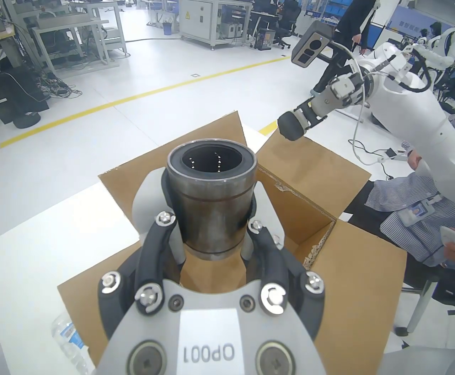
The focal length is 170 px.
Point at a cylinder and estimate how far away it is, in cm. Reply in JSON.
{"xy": [211, 199], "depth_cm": 8.7}
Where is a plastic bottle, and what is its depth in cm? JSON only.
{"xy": [68, 337], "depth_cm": 26.3}
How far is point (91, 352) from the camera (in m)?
0.17
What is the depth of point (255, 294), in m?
0.06
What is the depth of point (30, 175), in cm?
124.8
